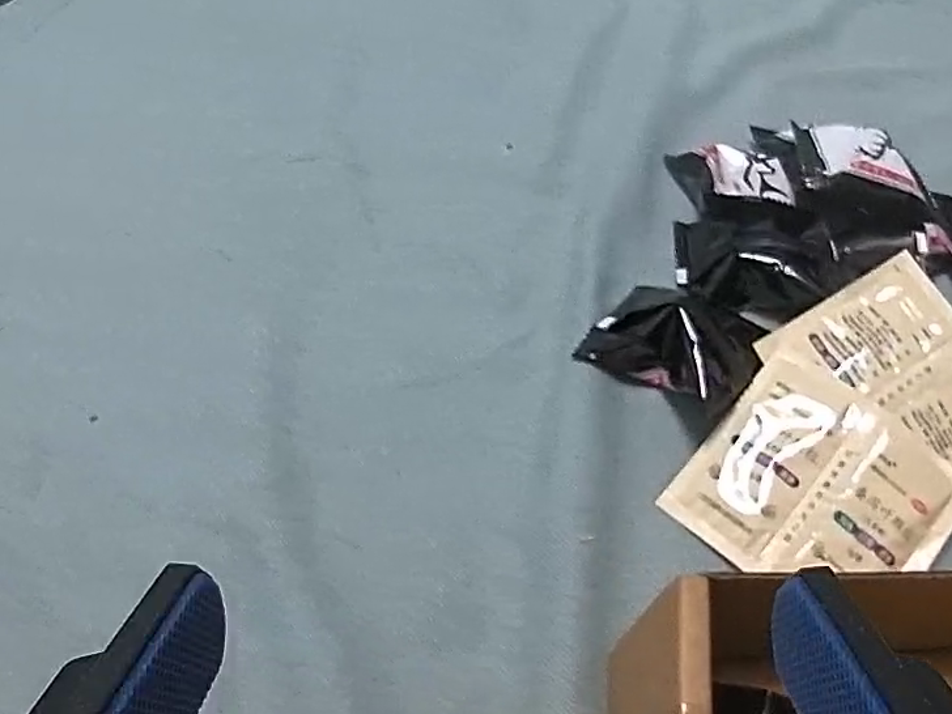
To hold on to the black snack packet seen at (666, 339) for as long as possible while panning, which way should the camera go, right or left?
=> Right
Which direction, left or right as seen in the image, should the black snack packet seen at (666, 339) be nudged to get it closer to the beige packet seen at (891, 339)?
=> Right
